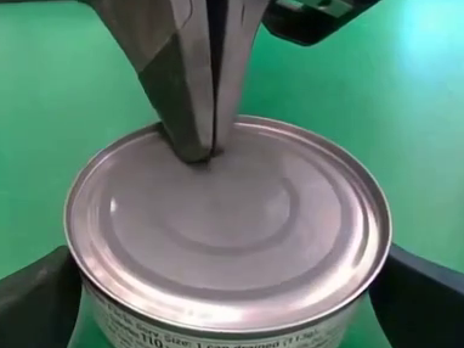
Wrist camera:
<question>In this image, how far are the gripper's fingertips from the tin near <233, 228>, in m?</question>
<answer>0.014</answer>
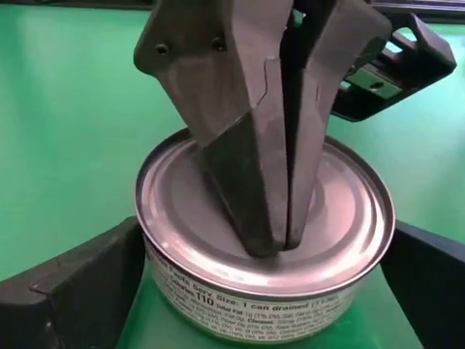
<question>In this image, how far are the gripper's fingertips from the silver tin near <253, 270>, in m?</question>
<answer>0.028</answer>
